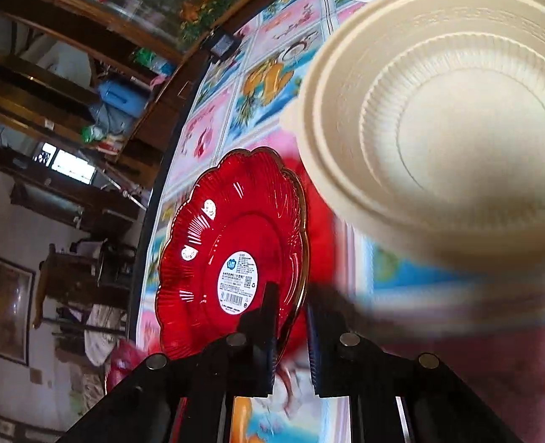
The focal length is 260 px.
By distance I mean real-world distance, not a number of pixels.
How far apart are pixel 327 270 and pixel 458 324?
6.9 cm

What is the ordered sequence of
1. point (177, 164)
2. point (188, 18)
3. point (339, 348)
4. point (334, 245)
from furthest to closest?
point (188, 18) > point (177, 164) > point (334, 245) > point (339, 348)

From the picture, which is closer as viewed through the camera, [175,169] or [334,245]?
[334,245]

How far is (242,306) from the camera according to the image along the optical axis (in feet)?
0.495

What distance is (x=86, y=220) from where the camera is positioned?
334.1cm

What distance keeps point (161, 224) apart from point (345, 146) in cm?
28.1

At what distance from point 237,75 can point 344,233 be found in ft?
0.977

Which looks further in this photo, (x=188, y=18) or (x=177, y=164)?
(x=188, y=18)

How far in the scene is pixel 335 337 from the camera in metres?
0.076

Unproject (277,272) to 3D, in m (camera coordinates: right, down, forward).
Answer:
(0.003, 0.028, 0.138)

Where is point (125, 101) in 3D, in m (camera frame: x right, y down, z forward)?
(-0.917, -0.736, 1.285)

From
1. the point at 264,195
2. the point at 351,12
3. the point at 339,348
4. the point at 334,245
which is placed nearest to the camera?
the point at 339,348

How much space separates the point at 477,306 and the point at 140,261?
38.9 centimetres

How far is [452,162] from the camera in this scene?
3.74 inches

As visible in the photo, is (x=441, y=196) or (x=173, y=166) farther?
(x=173, y=166)

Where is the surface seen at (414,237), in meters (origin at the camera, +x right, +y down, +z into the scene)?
(0.039, 0.004, 0.063)

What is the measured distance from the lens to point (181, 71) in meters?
1.163

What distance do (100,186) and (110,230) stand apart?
76.3 centimetres

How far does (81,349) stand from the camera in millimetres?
2861

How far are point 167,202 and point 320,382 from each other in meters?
0.317

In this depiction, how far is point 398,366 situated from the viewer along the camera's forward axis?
62 millimetres

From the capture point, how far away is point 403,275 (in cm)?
9.8

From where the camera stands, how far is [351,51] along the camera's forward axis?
0.108 m
